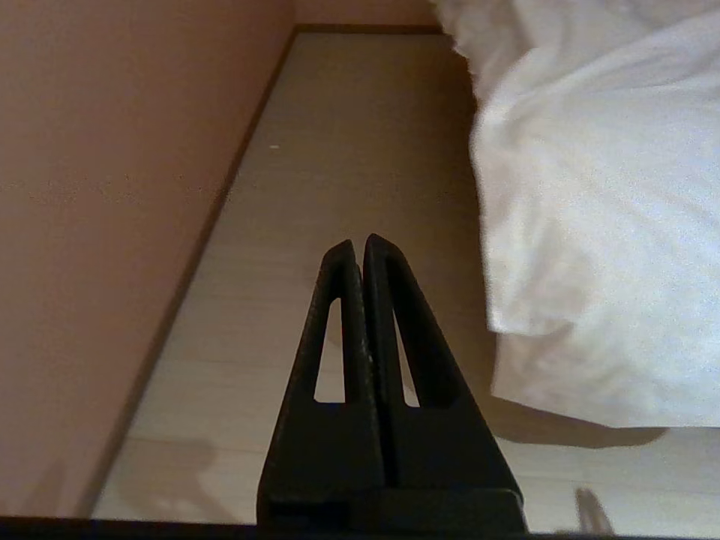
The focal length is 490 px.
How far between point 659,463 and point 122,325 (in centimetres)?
99.0

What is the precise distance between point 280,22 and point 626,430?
1.883 meters

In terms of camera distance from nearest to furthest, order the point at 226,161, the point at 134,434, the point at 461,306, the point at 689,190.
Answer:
the point at 689,190 < the point at 134,434 < the point at 461,306 < the point at 226,161

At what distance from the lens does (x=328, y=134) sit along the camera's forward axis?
1662 millimetres

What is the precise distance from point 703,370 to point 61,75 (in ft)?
3.018

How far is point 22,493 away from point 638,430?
102.3 cm

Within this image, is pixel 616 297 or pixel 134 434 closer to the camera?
pixel 616 297

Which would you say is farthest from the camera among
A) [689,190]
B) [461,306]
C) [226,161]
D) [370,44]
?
[370,44]

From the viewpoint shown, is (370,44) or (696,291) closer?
(696,291)

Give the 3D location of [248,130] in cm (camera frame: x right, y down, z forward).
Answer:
(-37.4, -46.5, 160.4)

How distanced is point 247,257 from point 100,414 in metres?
0.542

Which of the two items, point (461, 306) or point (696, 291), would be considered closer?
point (696, 291)

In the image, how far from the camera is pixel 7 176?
0.554 meters

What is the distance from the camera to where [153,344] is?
98.5cm

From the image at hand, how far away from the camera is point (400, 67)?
6.712 ft

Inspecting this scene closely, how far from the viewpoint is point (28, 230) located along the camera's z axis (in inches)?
23.44

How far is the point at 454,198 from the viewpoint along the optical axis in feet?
4.686

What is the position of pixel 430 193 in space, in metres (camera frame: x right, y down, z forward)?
(0.199, -0.222, 1.443)

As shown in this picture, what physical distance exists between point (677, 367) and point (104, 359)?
84.8 centimetres

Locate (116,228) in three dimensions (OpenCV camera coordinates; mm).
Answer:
(-426, -73, 818)

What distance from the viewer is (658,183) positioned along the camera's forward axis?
583 mm

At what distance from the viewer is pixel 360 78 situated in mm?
1974

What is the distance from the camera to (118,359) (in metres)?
0.850
